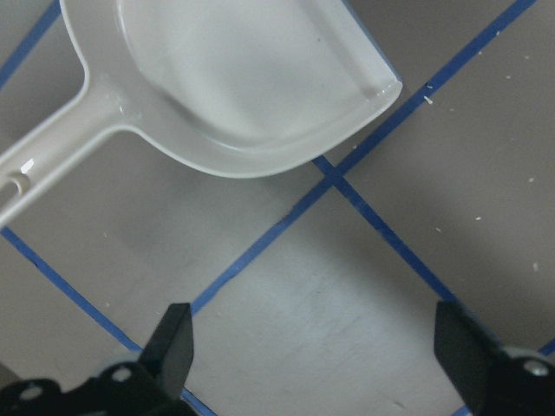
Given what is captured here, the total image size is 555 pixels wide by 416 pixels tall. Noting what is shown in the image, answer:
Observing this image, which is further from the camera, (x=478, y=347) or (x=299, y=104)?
(x=299, y=104)

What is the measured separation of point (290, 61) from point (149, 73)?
0.353 ft

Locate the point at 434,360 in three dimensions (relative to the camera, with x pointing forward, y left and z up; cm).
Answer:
(35.9, -13.3, -13.6)

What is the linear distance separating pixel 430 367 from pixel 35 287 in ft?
1.177

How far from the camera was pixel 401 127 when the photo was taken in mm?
315

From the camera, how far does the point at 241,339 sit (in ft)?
1.190

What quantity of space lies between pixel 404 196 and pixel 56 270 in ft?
0.998

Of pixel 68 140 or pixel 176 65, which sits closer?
pixel 68 140

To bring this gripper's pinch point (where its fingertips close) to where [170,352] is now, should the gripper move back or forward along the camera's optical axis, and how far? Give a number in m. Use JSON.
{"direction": "back", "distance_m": 0.045}

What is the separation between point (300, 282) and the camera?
1.141ft

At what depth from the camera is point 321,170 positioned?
325 millimetres

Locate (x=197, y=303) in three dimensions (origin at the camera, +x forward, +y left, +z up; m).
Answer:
(0.356, 0.077, -0.085)

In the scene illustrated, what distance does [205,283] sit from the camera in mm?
351

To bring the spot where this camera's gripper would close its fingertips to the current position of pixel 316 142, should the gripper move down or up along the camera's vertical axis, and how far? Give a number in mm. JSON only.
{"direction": "up", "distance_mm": 88}

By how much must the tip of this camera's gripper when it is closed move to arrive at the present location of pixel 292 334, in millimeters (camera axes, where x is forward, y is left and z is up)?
(200, 4, -75)

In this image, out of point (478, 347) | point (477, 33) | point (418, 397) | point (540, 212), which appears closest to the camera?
point (478, 347)

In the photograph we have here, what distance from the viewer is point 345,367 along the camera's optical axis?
0.365 metres

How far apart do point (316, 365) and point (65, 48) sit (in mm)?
335

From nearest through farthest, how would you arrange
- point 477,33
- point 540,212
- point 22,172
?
1. point 22,172
2. point 477,33
3. point 540,212

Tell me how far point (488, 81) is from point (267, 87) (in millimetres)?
166

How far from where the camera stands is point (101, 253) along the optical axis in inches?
13.73

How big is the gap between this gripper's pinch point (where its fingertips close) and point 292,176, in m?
0.179

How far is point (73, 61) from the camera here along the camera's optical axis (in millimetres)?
312

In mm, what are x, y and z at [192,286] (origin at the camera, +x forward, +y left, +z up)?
(352, 80, -69)

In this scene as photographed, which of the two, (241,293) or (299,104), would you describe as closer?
(299,104)

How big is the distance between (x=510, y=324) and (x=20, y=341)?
0.440 metres

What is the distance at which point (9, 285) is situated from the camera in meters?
0.359
